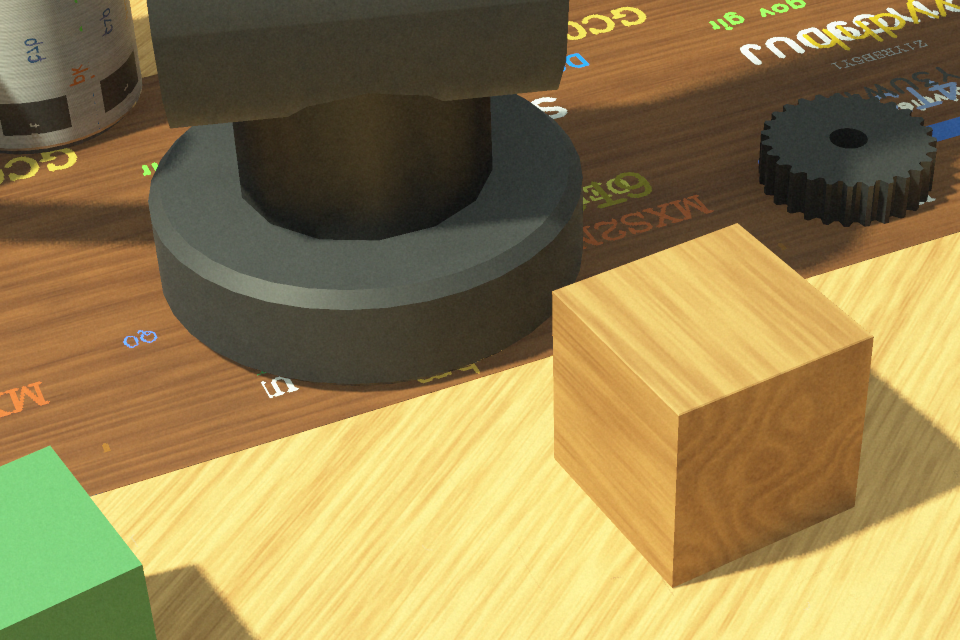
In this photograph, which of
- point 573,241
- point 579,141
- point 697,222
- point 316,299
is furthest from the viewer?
point 579,141

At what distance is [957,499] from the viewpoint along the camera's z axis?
1.746ft

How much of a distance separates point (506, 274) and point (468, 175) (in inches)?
1.37

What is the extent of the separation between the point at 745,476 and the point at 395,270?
12.4 centimetres

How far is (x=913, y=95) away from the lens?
697 mm

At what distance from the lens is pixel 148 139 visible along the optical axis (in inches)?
27.15

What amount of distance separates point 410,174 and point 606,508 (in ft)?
0.37

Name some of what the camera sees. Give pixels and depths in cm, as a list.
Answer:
- cube [708, 400]: 47.7 cm

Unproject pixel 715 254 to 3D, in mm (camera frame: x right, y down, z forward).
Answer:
(63, -17, 525)

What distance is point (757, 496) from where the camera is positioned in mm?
506

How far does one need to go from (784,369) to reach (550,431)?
0.309 feet

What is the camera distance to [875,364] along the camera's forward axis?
579mm

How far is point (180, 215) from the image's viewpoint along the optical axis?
1.934 feet

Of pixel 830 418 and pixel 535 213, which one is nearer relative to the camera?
pixel 830 418

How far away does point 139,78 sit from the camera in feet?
2.31

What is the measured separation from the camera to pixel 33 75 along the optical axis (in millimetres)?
662

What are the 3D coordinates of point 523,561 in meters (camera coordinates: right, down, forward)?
(0.011, 0.063, 0.519)

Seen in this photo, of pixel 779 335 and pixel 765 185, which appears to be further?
pixel 765 185
